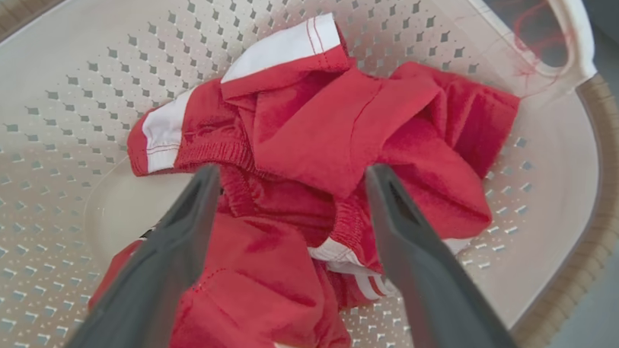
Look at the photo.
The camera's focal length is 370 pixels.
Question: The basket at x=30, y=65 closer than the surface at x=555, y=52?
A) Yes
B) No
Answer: A) Yes

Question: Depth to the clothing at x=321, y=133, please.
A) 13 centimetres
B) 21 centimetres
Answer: B) 21 centimetres

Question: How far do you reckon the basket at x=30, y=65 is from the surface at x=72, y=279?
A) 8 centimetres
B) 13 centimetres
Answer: B) 13 centimetres

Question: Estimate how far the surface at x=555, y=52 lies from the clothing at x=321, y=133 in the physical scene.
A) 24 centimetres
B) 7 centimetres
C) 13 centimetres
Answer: C) 13 centimetres

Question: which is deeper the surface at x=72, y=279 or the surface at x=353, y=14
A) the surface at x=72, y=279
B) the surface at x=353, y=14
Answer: B) the surface at x=353, y=14

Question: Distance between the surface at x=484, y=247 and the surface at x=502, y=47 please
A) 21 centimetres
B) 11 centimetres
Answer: B) 11 centimetres

